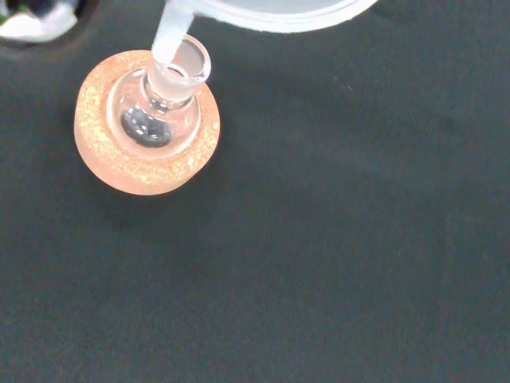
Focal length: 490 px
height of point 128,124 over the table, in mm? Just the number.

36

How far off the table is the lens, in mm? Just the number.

288

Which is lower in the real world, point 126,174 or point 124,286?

point 124,286

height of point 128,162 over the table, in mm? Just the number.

30

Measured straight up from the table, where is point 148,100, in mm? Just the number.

60

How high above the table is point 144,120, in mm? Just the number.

44

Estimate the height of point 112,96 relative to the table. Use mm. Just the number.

35

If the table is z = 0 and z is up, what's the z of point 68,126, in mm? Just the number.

0

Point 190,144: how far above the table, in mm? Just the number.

32

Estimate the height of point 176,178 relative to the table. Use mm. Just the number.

28

